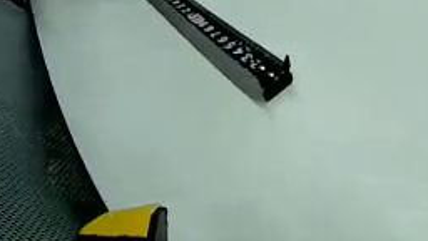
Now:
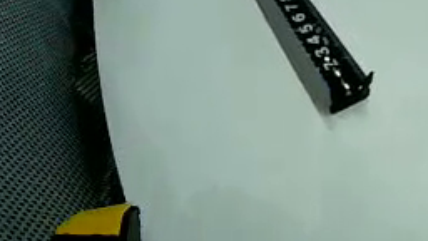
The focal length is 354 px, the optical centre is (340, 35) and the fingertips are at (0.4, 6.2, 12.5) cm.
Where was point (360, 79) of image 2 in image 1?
[280, 65]
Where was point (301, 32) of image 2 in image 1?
[227, 48]
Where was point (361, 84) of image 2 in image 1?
[283, 69]
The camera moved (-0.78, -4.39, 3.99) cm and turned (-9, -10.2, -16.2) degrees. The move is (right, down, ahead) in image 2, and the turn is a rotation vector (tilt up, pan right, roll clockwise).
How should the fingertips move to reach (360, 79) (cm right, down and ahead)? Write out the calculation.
Same point in image 1: (280, 65)
Lens distortion: small
Without the rotation = (280, 65) rotated by (9, 10.2, 16.2) degrees = (345, 1)
Disparity in y = 1 − 79 = -78 px
Pixels from centre = 1 − 35 = -34 px
Depth = (focal length × move down − pixels from centre × move ahead) / disparity = (354 × (-4.39) − (-34) × 3.99) / (-78) = (-1554.06 − (-135.66)) / (-78) = -1418.4 / (-78) = 18.2 cm
Right of the camera = (x − centre x) × depth / focal length = (360 − 340) × 18.2 / 354 = 1.0 cm
Down from the camera = (y − centre y) × depth / focal length = (79 − 35) × 18.2 / 354 = 2.3 cm
From the fingertips = (right, down, depth) − fingertips = (1.0, 2.3, 18.2) − (0.4, 6.2, 12.5) = (0.6, -3.9, 5.7) cm
Between the fingers? no
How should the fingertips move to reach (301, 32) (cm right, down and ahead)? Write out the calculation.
Same point in image 1: (227, 48)
Lens distortion: small
Without the rotation = (227, 48) rotated by (9, 10.2, 16.2) degrees = (300, -29)
Disparity in y = -29 − 32 = -61 px
Pixels from centre = -29 − 35 = -64 px
Depth = (focal length × move down − pixels from centre × move ahead) / disparity = (354 × (-4.39) − (-64) × 3.99) / (-61) = (-1554.06 − (-255.36)) / (-61) = -1298.7 / (-61) = 21.3 cm
Right of the camera = (x − centre x) × depth / focal length = (301 − 340) × 21.3 / 354 = -2.3 cm
Down from the camera = (y − centre y) × depth / focal length = (32 − 35) × 21.3 / 354 = -0.2 cm
From the fingertips = (right, down, depth) − fingertips = (-2.3, -0.2, 21.3) − (0.4, 6.2, 12.5) = (-2.7, -6.4, 8.8) cm
Between the fingers? no
